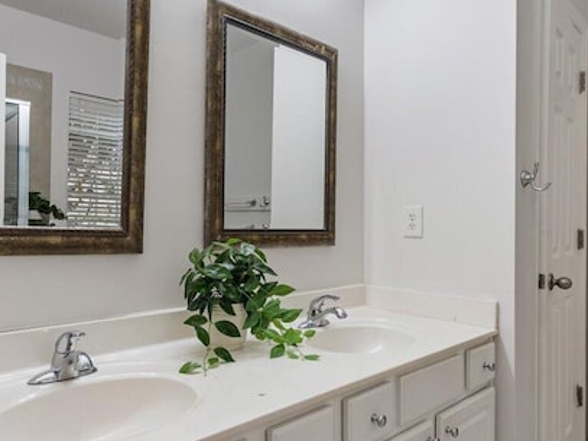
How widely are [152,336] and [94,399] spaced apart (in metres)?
0.29

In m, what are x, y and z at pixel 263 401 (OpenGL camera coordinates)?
(-0.06, -0.35, -0.90)

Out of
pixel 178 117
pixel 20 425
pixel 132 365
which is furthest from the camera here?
pixel 178 117

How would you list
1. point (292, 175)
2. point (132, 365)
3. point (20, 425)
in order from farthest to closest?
point (292, 175) > point (132, 365) > point (20, 425)

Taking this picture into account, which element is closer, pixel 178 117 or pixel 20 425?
pixel 20 425

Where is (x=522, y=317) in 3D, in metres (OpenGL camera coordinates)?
(0.74, -0.32, -1.67)

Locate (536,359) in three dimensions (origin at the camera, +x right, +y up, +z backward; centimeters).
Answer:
(83, -49, -176)

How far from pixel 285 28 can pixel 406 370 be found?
3.92 ft

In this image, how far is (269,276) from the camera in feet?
5.40

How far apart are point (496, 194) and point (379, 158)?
48cm

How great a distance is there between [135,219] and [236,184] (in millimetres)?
388

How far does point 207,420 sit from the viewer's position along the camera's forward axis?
0.79 m

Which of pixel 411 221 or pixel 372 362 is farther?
pixel 411 221

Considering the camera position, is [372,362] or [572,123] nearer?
[372,362]

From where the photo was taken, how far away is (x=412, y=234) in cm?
188

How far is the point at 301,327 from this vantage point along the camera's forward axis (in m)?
1.56

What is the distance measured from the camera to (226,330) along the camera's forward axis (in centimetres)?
120

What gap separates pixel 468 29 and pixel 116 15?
1202 mm

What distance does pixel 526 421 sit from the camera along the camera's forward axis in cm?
170

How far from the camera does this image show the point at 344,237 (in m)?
1.93

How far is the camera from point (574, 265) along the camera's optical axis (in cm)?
216

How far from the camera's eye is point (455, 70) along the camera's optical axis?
178 cm

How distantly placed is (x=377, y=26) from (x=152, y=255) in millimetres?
1364
